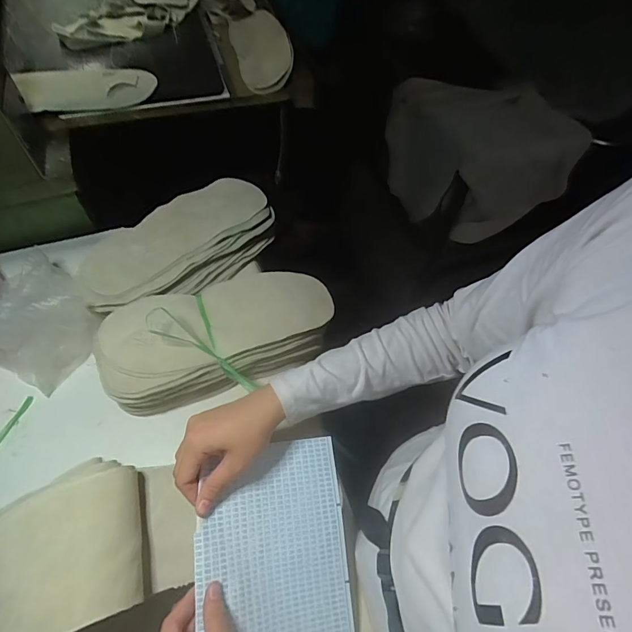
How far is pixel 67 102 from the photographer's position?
2.128 ft

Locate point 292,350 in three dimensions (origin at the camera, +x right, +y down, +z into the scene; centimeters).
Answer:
(-2.9, 4.3, 51.2)

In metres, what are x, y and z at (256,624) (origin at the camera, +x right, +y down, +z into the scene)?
(-0.051, 0.265, 0.353)

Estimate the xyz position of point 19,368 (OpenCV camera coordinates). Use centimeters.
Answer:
(-37.2, 6.6, 51.5)

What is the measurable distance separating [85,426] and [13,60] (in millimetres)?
678

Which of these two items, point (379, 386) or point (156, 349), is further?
point (156, 349)

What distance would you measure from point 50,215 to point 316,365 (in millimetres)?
549

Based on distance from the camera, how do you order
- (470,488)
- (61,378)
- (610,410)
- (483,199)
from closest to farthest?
(610,410) < (470,488) < (61,378) < (483,199)

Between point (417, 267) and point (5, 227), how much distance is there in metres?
1.212

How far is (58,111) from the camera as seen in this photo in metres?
0.651

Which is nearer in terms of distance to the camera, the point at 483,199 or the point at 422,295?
the point at 483,199

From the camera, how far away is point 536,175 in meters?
1.144

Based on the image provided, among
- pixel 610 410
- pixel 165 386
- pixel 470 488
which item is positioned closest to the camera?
pixel 610 410

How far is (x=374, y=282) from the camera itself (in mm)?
1604

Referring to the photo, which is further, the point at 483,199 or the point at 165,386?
the point at 483,199

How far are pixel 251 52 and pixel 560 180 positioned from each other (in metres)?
0.925

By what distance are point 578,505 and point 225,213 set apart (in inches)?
21.63

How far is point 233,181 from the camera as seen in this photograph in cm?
64.3

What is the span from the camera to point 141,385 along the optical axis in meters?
0.461

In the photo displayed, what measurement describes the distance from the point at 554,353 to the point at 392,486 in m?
0.236

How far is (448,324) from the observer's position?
0.409 metres

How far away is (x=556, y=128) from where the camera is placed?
1077 millimetres

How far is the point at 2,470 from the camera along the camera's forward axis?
46.7cm
